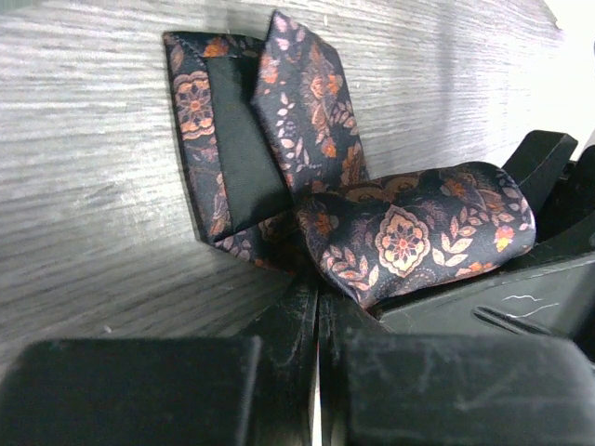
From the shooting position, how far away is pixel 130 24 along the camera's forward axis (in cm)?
9.6

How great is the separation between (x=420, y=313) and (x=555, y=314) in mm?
52

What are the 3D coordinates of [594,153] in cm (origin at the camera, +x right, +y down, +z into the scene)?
(12.3, -2.9, 15.7)

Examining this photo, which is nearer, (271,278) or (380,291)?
(380,291)

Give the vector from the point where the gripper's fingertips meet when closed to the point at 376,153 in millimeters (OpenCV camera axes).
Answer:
(28, -49, 24)

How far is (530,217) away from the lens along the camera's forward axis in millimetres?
119

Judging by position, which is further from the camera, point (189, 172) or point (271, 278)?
point (271, 278)

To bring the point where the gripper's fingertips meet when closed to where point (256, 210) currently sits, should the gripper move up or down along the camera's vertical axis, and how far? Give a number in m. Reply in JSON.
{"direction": "up", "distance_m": 0.023}

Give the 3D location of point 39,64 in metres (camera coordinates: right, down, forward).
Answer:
(-0.052, -0.032, 0.085)

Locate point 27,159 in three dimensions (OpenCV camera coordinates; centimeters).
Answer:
(-5.5, -1.3, 8.5)

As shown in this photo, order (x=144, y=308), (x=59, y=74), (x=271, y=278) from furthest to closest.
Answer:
1. (x=271, y=278)
2. (x=144, y=308)
3. (x=59, y=74)

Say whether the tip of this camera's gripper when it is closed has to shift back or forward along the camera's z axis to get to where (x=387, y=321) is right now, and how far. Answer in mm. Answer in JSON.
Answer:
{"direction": "back", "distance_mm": 32}

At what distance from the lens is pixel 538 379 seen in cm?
3.0

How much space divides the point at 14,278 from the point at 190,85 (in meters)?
0.059

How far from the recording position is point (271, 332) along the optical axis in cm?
8.4

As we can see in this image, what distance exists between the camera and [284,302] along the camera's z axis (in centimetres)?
10.4

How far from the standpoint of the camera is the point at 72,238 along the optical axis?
0.093 m

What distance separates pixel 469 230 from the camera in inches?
4.42

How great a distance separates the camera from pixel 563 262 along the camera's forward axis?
115mm

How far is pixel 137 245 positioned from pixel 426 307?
8.3 cm

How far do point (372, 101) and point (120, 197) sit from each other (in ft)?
0.356

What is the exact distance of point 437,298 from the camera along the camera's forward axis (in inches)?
4.62

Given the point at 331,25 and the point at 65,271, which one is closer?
the point at 65,271

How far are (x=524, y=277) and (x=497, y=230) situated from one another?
1.8 cm

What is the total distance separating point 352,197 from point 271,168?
0.085ft

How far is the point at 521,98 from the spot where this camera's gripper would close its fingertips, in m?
0.250

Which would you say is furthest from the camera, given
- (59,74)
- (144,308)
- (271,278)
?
(271,278)
